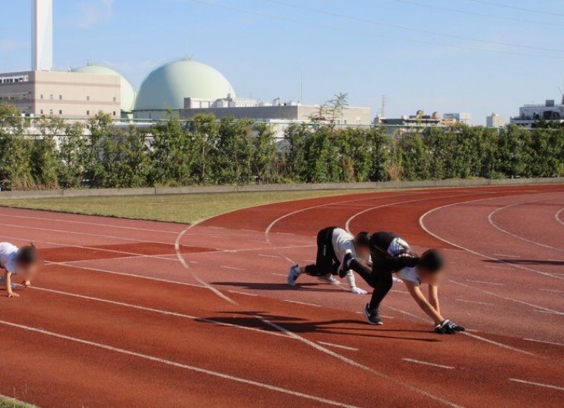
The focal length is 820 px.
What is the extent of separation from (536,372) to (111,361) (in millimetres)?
4659

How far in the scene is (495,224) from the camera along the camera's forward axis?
25.9 m

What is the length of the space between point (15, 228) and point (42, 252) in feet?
16.6

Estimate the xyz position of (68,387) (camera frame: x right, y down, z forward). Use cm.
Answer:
(-212, 182, 818)

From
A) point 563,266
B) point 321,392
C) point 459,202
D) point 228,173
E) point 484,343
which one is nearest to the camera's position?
point 321,392

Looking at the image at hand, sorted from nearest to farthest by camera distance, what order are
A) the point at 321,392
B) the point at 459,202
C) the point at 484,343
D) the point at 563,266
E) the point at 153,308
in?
the point at 321,392, the point at 484,343, the point at 153,308, the point at 563,266, the point at 459,202

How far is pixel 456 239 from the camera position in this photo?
2202 centimetres

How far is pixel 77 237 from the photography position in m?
20.9

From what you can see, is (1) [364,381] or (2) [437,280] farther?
(2) [437,280]

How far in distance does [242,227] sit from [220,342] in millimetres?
13816

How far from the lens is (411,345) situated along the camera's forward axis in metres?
10.1

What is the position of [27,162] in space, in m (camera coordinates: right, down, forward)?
(-11.31, -1.86, 36.59)

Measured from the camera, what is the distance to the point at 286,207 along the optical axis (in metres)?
30.8

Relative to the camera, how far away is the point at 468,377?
8.70 m

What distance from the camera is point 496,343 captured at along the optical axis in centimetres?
1021

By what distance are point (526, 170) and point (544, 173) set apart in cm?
173

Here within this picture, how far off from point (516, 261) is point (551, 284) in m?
2.89

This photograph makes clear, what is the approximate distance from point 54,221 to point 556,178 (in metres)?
39.6

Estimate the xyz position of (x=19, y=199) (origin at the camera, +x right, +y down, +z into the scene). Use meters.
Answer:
(-10.61, -0.17, 33.22)

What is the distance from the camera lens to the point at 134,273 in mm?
15258

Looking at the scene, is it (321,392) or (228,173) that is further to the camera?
(228,173)

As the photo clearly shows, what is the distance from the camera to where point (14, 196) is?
34.7 meters

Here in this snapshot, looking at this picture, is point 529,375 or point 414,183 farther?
point 414,183
